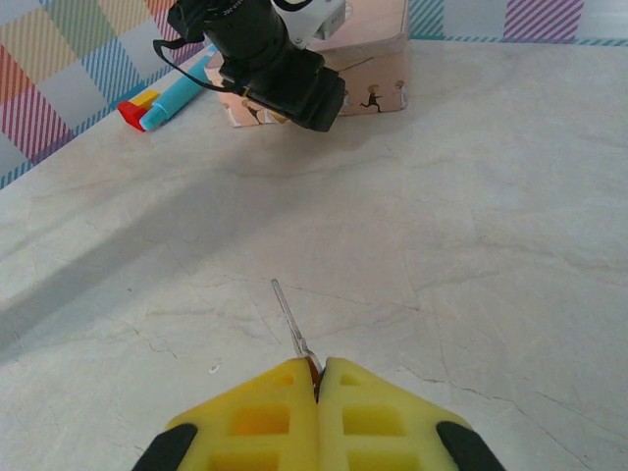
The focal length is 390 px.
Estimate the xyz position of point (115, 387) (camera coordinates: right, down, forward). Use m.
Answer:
(-0.154, 0.119, 0.304)

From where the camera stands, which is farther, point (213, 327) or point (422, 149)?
point (422, 149)

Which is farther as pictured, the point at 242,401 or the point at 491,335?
the point at 491,335

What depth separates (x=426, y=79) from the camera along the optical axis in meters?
0.497

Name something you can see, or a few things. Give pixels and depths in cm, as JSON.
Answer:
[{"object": "slim dark metal key", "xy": [287, 316], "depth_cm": 30.9}, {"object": "flat pink rectangular tin", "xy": [378, 59], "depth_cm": 40.9}]

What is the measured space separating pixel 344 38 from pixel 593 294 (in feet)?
1.126

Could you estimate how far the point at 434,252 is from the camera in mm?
317

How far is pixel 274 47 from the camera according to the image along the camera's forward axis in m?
0.322

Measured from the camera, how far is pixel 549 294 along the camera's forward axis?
10.60 inches

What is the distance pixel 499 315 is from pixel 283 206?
224 millimetres

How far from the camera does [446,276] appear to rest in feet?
0.981

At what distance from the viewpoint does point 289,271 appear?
34.0 centimetres

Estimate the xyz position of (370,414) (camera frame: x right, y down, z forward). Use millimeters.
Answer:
(11, 33, 72)

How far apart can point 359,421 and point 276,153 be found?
1.373 ft

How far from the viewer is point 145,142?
1.853ft

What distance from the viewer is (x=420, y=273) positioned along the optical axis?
12.09 inches

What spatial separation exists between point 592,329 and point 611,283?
0.138ft

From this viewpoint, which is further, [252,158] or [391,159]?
[252,158]
